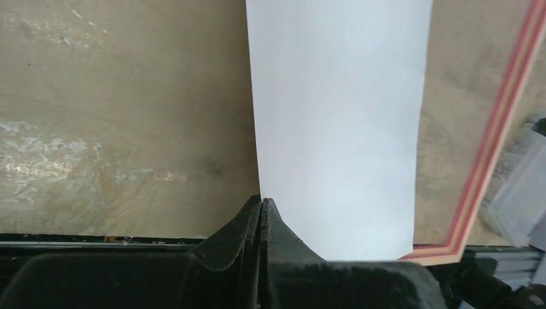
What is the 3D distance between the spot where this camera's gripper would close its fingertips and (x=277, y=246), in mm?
66

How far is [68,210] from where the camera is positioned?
210 millimetres

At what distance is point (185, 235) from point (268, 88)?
0.154 m

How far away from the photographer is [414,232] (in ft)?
1.310

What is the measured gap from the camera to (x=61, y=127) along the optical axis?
0.638 ft

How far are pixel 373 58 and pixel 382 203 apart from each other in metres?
0.166

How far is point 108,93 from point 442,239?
486 mm

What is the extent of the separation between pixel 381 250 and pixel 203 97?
283 mm

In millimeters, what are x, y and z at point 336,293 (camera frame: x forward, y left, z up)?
(31, -7, -15)

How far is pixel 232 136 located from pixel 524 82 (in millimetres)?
419

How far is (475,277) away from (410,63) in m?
0.389

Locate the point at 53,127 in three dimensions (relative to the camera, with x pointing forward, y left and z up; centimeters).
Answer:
(19.3, 15.8, 2.1)

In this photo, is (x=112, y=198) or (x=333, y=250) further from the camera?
(x=333, y=250)

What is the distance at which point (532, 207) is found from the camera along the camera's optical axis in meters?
0.448

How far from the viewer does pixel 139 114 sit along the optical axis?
0.213m

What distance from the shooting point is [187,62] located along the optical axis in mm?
217

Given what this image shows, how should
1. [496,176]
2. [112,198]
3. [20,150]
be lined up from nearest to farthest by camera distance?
[20,150] → [112,198] → [496,176]

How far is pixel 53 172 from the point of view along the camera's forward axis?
0.655ft

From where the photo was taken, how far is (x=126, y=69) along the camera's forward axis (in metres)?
0.202

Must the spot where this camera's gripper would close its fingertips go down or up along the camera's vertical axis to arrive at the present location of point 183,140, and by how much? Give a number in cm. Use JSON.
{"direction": "up", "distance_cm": 3.8}

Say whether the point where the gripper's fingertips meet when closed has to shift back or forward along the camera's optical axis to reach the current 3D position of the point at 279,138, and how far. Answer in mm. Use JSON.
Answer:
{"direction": "forward", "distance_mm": 89}

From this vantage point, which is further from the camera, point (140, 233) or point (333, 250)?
point (333, 250)

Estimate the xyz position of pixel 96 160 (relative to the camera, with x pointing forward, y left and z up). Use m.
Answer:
(0.209, 0.138, -0.003)

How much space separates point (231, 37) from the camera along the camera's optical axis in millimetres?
226

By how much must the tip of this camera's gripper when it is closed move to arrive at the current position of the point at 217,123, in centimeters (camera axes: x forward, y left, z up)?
(9.2, 4.4, 5.4)

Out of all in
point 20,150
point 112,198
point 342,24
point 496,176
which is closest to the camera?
point 20,150
